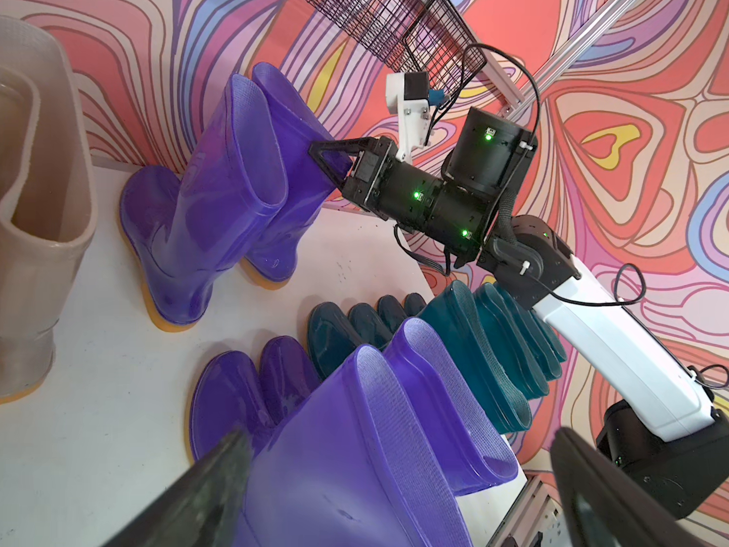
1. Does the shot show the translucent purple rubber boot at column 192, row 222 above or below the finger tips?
The translucent purple rubber boot at column 192, row 222 appears above the finger tips in the shot.
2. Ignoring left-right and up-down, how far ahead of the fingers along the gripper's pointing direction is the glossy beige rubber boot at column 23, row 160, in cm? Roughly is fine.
10 cm more.
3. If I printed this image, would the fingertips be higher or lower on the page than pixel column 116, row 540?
In the image, the fingertips appear higher than pixel column 116, row 540.
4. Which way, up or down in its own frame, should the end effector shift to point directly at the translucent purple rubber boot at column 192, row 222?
In the gripper's own frame, the vertical direction toward the translucent purple rubber boot at column 192, row 222 is down.
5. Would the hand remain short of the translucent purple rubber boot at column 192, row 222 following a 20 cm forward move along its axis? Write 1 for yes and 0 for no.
1
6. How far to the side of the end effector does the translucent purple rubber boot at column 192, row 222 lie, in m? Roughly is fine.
0.20 m to the left to line up with the translucent purple rubber boot at column 192, row 222.
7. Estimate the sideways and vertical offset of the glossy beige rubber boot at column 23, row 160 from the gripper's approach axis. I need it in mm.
The alignment correction needed for the glossy beige rubber boot at column 23, row 160 in the gripper frame is 186 mm to the left and 55 mm up.
